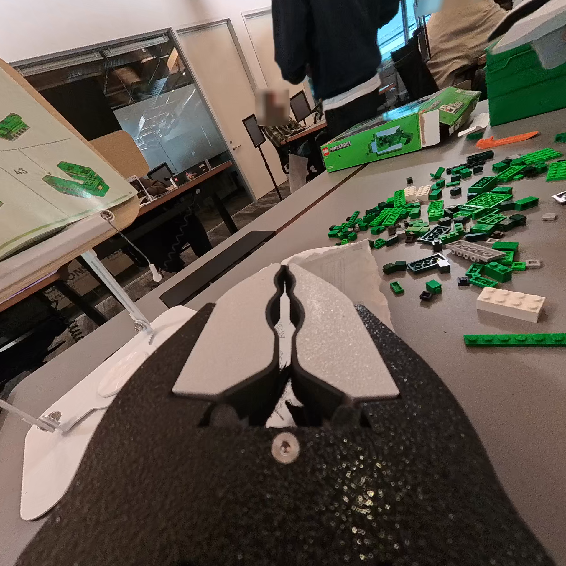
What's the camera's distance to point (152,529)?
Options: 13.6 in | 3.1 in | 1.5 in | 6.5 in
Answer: 1.5 in
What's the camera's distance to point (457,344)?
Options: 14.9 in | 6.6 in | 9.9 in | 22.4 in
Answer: 6.6 in
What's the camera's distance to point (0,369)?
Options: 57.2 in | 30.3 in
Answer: 57.2 in
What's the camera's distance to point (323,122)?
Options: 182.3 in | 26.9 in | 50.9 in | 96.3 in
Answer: 96.3 in
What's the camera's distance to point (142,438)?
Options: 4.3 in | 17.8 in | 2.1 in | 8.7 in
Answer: 2.1 in
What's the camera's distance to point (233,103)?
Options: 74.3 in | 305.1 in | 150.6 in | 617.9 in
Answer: 150.6 in
